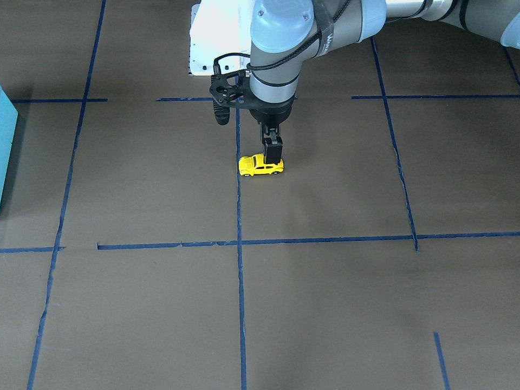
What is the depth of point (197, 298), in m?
0.783
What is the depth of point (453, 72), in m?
1.067
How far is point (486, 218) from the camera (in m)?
0.885
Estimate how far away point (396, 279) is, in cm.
81.6
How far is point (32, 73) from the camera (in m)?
1.004
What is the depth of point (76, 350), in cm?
73.1
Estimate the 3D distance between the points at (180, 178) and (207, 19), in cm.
45.3
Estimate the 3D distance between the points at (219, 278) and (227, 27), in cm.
63.7
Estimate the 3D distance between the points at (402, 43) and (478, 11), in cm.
43.8
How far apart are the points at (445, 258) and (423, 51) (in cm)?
62.2
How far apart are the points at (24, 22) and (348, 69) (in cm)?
93.7
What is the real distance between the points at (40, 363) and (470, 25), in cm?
105.7
